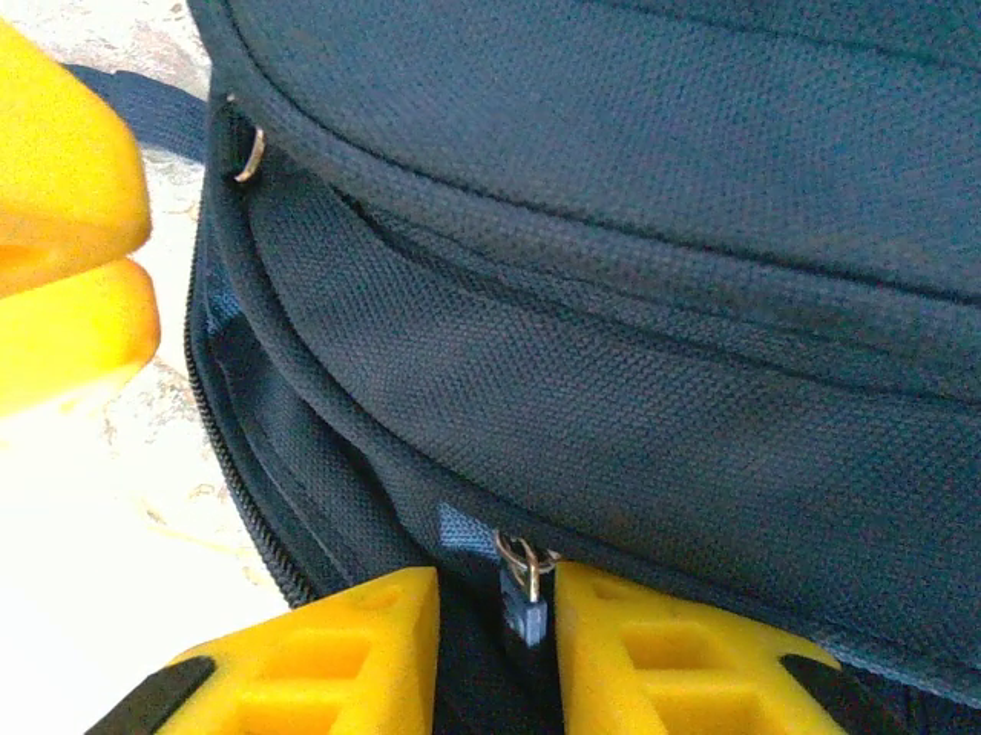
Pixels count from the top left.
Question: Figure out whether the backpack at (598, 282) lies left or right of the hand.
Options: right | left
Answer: right

